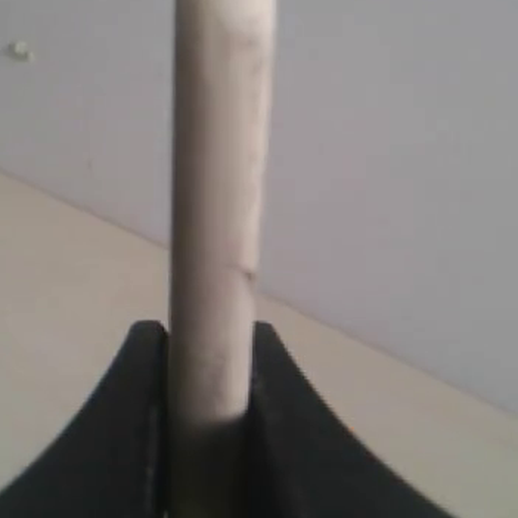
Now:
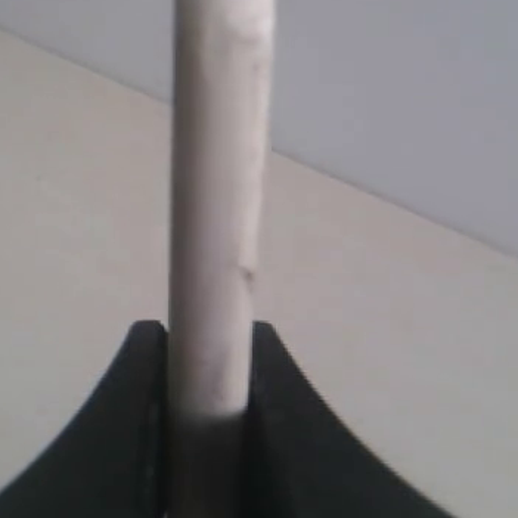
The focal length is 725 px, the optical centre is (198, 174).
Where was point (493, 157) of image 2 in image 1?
[271, 250]
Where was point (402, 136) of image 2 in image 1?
hidden
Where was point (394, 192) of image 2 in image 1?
hidden
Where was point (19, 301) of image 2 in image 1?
out of view
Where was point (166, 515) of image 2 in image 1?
on the gripper
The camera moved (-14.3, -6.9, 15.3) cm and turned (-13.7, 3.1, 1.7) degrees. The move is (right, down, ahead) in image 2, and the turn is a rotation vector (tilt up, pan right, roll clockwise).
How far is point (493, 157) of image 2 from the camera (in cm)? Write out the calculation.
In image 1: (271, 250)
Lens distortion: small
With the camera's turn undone = (271, 250) rotated by (13.7, -3.1, -1.7) degrees = (231, 74)
Disparity in x = 231 - 493 = -262 px
Pixels from centre = 231 - 198 = 33 px
Depth = (focal length × move right - pixels from centre × move ahead) / disparity = (725 × (-14.3) - 33 × 15.3) / (-262) = (-10367.5 - 504.9) / (-262) = -10872.4 / (-262) = 41.5 cm
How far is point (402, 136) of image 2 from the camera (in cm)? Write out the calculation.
In image 1: hidden, so can't triangulate
Estimated depth ≈ 43.7 cm
